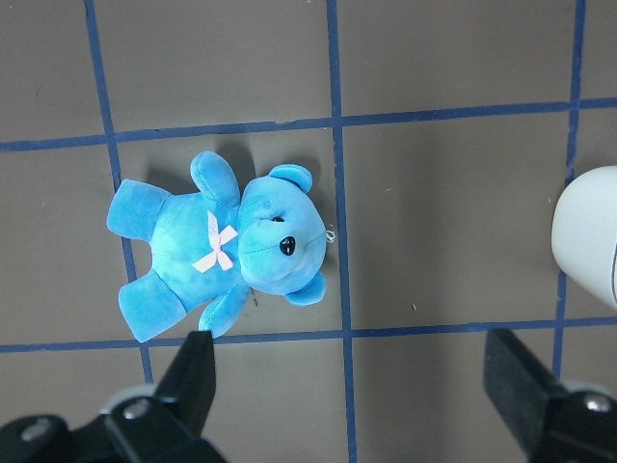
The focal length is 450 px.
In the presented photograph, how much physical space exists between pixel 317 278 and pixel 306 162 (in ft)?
0.40

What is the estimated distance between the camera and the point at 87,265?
49.0 cm

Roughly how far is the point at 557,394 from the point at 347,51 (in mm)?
404

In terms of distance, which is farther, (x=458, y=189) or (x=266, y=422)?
(x=266, y=422)

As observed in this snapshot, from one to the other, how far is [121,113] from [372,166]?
266 millimetres

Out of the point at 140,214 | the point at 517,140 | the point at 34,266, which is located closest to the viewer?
the point at 140,214

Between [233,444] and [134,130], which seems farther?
[233,444]

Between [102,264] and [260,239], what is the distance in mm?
212

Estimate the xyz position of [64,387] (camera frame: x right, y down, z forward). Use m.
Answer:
(-0.288, 0.181, 0.514)

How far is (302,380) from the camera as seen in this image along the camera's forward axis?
1.651 ft

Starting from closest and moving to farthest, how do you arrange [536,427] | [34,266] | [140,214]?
[536,427]
[140,214]
[34,266]

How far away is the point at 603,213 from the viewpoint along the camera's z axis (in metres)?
0.39

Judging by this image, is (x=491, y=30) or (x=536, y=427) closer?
(x=536, y=427)

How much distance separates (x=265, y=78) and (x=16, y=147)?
275 mm

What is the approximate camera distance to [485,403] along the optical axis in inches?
19.68

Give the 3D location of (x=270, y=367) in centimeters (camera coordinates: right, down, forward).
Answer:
(-4.8, 15.5, 50.2)

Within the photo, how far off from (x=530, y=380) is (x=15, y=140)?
1.743 feet

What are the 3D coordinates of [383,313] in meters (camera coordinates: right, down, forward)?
(0.077, 0.091, 0.489)

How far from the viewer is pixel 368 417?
50.8cm

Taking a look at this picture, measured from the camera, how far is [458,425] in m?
0.51

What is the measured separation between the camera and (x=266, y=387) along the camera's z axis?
50.6 centimetres

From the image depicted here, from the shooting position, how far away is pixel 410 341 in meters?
0.49

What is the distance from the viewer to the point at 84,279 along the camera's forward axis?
493 mm
